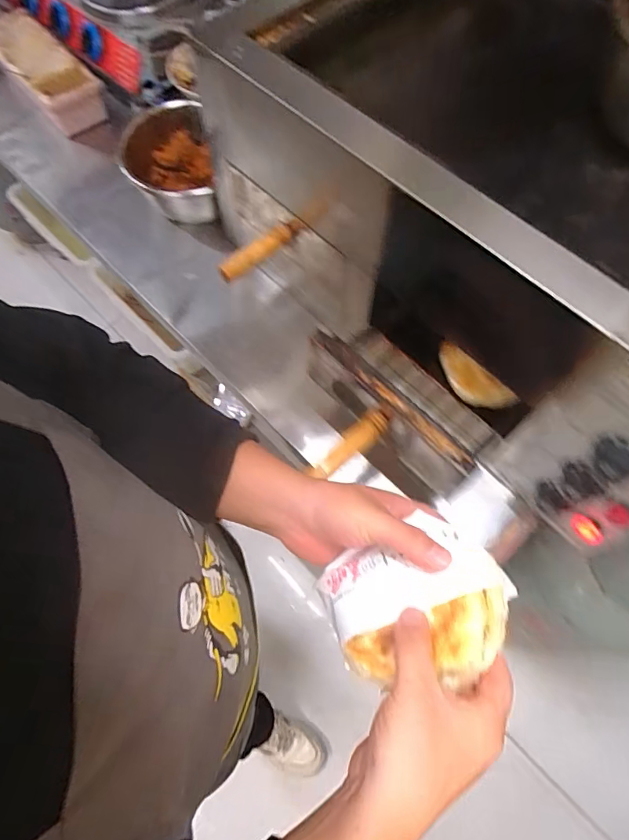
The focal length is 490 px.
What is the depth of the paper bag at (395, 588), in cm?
36.4
